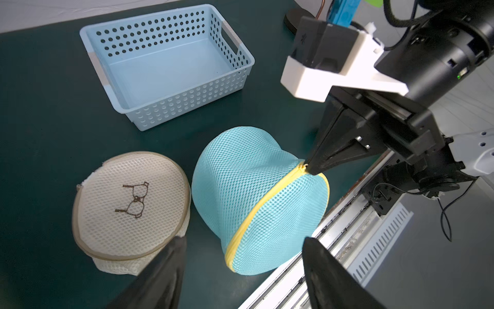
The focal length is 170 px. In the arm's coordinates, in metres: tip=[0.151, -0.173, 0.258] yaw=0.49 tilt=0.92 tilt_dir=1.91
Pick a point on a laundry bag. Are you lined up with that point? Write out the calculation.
Laundry bag: pixel (261, 202)
Where the gripper would land if it went straight down: (225, 241)
Error right in the image: about 0.032 m
Error up in the image: about 0.034 m
Image right, in the arm's axes = (cos(yaw), sin(yaw)) = (cos(0.49), sin(0.49)) = (0.882, 0.471)
Image up, in the arm's axes = (-sin(yaw), cos(yaw)) = (-0.471, 0.882)
Move = error right * image right + error up * image up = 0.032 * (0.882, 0.471) + 0.034 * (-0.471, 0.882) = (0.012, 0.045) m
Target = tip + move = (0.151, -0.173) + (0.012, 0.045) = (0.163, -0.128) m
Distance to move = sqrt(0.012^2 + 0.045^2) = 0.047 m
Lined up (within 0.02 m)? 0.047 >= 0.02, so no
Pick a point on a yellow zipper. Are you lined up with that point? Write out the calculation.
Yellow zipper: pixel (297, 172)
Where the gripper would land if it went straight down: (225, 241)
Error right in the image: about 0.071 m
Error up in the image: about 0.064 m
Image right, in the arm's axes = (cos(yaw), sin(yaw)) = (cos(0.49), sin(0.49)) = (0.882, 0.471)
Image up, in the arm's axes = (-sin(yaw), cos(yaw)) = (-0.471, 0.882)
Move = error right * image right + error up * image up = 0.071 * (0.882, 0.471) + 0.064 * (-0.471, 0.882) = (0.032, 0.090) m
Target = tip + move = (0.151, -0.173) + (0.032, 0.090) = (0.183, -0.083) m
Distance to move = sqrt(0.032^2 + 0.090^2) = 0.096 m
Lined up (within 0.02 m)? 0.096 >= 0.02, so no
